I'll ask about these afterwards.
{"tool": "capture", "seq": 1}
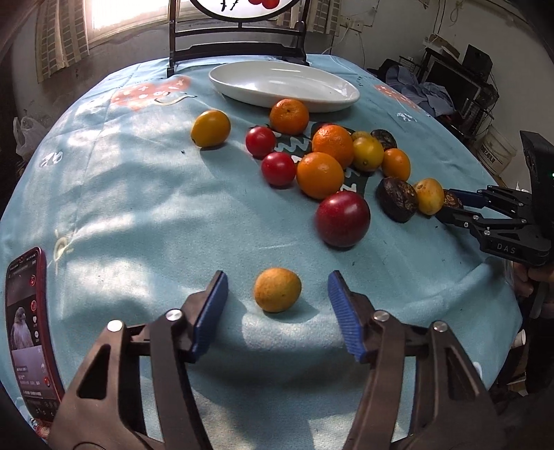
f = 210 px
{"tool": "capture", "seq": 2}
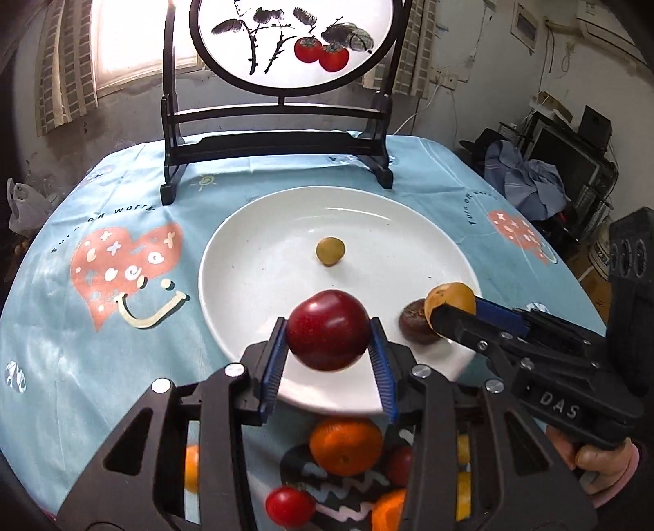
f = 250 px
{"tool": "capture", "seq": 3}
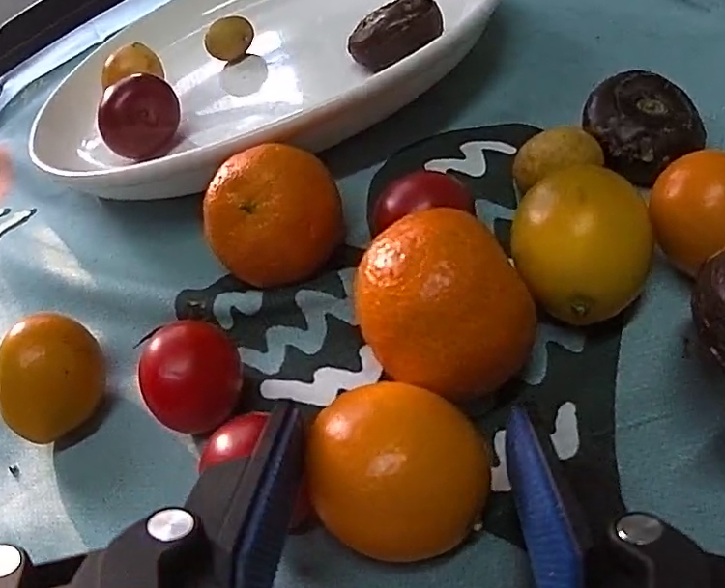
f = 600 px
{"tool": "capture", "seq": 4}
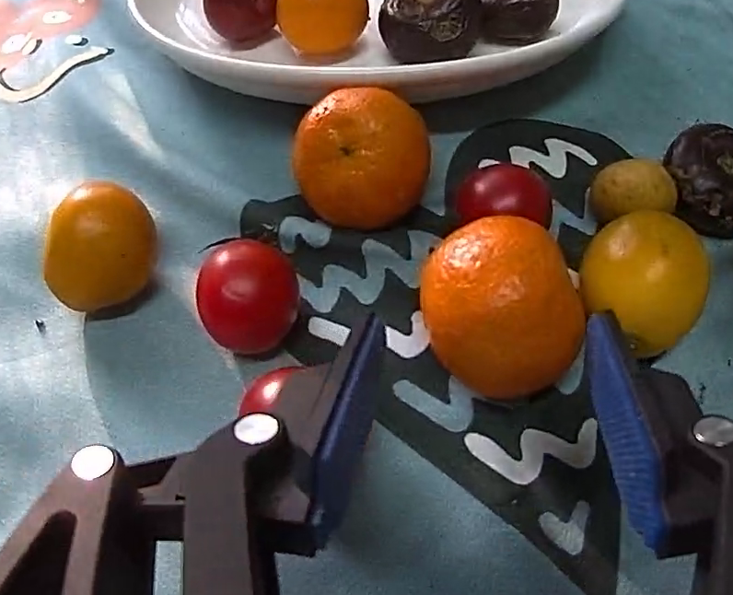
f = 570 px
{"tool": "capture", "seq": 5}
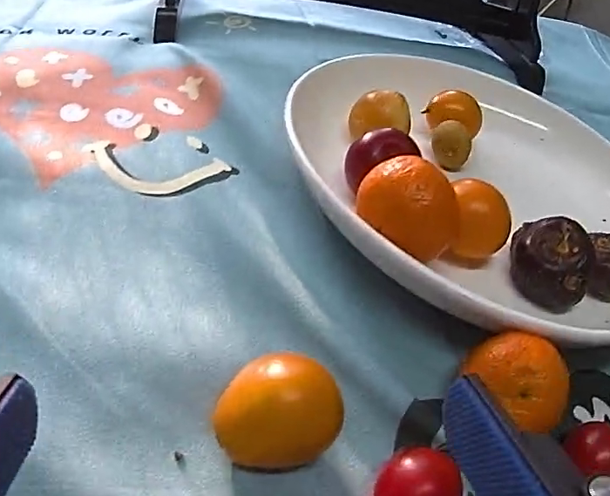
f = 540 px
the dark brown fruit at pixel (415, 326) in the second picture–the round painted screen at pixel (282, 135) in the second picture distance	13.2 inches
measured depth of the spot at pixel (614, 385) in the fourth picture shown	3.7 inches
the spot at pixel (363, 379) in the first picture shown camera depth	3.7 inches
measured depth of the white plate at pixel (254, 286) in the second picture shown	8.5 inches
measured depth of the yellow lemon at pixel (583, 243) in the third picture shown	5.2 inches
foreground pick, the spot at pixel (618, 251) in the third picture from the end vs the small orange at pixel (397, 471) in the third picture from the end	the small orange at pixel (397, 471) in the third picture from the end
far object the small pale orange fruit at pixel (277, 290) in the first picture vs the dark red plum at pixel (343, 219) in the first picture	the dark red plum
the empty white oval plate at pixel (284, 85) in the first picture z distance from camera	13.5 inches
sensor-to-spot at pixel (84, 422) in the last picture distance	6.5 inches
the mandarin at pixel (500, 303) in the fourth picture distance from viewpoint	5.0 inches
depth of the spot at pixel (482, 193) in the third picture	7.6 inches
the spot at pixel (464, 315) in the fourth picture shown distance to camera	5.1 inches
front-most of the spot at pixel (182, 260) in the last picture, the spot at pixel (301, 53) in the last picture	the spot at pixel (182, 260) in the last picture
